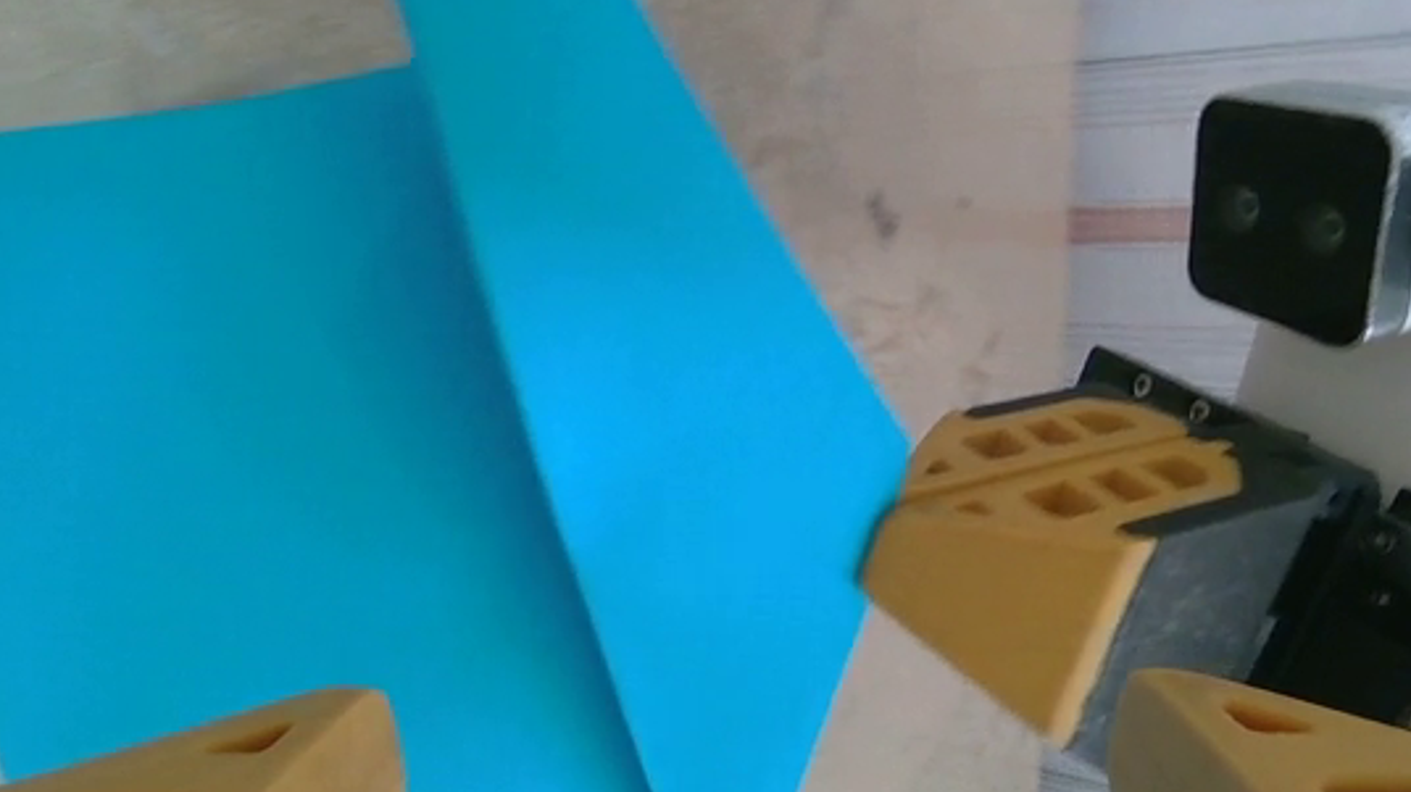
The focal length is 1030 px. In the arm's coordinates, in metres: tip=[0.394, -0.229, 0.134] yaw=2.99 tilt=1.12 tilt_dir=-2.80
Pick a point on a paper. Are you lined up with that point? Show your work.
Paper: at (230, 438)
Where the gripper would land, going straight down: (72, 570)
Error right in the picture ~ 0.018 m
Error up in the picture ~ 0.018 m
Picture right, in the arm's axes = (cos(yaw), sin(yaw)) = (cos(2.99), sin(2.99)) = (-0.989, 0.151)
Picture up, in the arm's axes = (-sin(yaw), cos(yaw)) = (-0.151, -0.989)
Move = error right * picture right + error up * picture up = 0.018 * (-0.989, 0.151) + 0.018 * (-0.151, -0.989) = (-0.021, -0.015) m
New position = tip + move = (0.394, -0.229) + (-0.021, -0.015) = (0.373, -0.244) m
Distance to move = sqrt((-0.021)**2 + (-0.015)**2) = 0.026 m
Lined up (within 0.02 m)? 0.026 >= 0.02, so no
